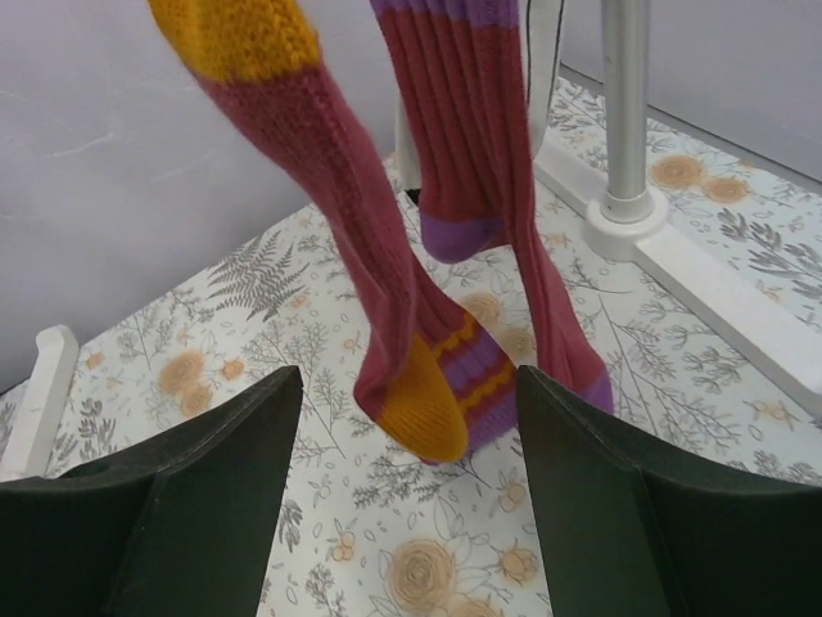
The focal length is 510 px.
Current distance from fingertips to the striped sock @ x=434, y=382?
18 millimetres.
